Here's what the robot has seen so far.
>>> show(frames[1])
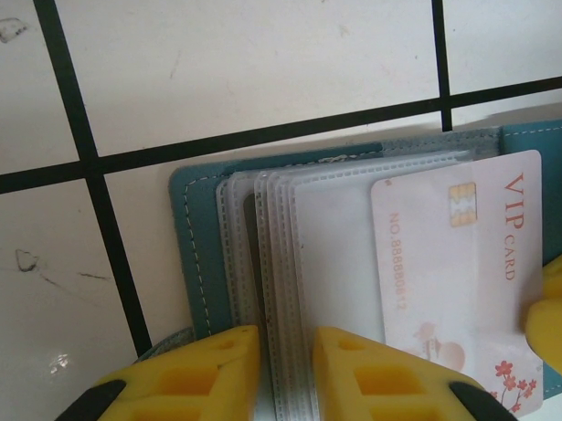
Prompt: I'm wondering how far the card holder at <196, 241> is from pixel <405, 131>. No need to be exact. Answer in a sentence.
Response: The distance is about 7 cm.

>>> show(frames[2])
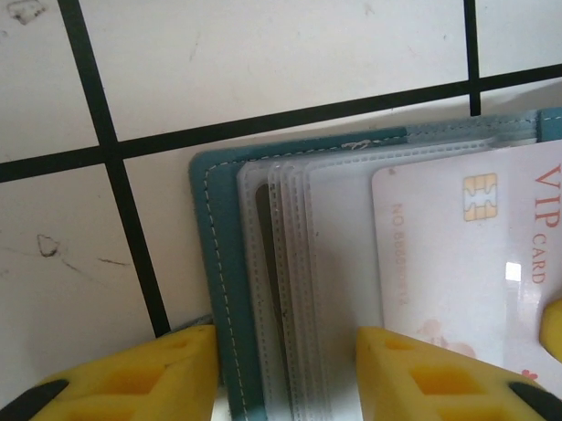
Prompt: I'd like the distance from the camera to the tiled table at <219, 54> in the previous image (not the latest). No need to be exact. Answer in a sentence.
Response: Its depth is about 9 cm.

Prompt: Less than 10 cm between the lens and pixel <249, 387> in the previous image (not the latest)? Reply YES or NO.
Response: YES

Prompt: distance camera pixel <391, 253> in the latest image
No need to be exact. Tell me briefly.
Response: Somewhere near 9 cm.

